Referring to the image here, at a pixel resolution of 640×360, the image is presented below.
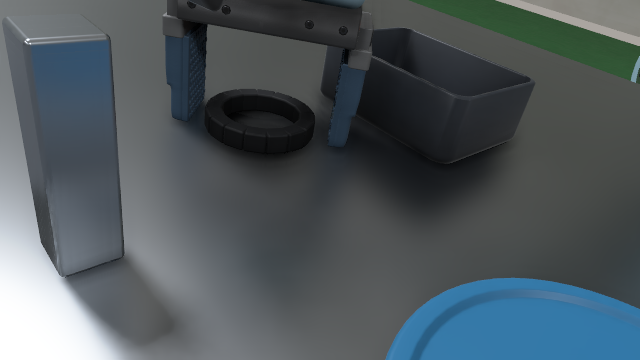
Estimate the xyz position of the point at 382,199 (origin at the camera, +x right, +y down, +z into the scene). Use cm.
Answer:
(3.3, 1.0, 25.9)

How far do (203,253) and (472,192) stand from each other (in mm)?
156

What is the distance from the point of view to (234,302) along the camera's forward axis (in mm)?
184

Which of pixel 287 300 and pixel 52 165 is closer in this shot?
pixel 52 165

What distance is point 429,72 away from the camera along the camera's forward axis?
39.0 cm

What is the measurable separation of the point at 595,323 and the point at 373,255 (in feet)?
0.33

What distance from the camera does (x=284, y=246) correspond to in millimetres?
215

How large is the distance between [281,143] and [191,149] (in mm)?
49

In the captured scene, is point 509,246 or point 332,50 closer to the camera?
point 509,246

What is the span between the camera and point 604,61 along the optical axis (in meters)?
4.13

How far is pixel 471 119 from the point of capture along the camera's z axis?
0.29 metres

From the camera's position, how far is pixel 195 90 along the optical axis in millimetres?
300

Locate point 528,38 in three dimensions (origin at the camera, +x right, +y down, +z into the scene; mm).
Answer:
(1853, -1258, 4416)

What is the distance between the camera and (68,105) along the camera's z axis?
0.492 ft

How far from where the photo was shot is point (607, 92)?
1.604 feet

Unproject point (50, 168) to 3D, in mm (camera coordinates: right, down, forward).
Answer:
(-85, -4, 156)

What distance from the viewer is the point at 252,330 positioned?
0.17 m

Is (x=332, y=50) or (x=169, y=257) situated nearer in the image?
(x=169, y=257)

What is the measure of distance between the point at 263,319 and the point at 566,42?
5070 mm

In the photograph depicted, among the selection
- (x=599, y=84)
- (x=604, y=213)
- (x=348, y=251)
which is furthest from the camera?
(x=599, y=84)

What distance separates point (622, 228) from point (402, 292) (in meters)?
0.15

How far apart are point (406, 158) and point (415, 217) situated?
6.2 centimetres

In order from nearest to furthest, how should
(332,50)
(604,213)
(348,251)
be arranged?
(348,251) < (604,213) < (332,50)
